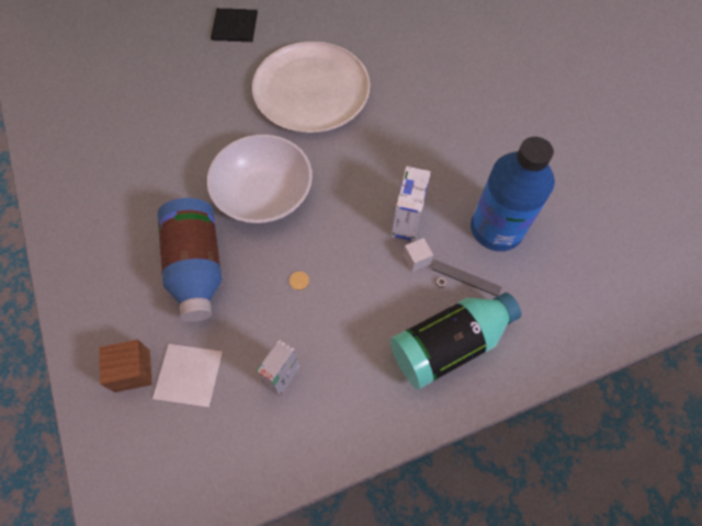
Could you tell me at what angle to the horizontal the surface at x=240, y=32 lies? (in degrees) 0
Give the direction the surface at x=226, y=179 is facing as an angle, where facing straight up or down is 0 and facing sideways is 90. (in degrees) 45
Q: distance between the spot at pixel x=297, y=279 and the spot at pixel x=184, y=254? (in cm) 12.2
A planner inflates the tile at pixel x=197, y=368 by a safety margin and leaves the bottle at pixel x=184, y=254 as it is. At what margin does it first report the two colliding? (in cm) 2.7
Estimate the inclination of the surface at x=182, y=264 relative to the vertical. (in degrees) 86
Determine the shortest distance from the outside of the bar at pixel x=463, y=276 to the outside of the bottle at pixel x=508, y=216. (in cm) 4.0
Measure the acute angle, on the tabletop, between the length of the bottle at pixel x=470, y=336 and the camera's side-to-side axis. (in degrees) 28
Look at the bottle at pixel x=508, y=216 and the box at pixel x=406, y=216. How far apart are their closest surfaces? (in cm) 5.8
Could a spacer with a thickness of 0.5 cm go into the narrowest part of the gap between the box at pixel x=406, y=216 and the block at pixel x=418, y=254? Yes
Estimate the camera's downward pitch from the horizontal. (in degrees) 65
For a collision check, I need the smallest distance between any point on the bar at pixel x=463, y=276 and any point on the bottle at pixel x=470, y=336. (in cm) 1.7
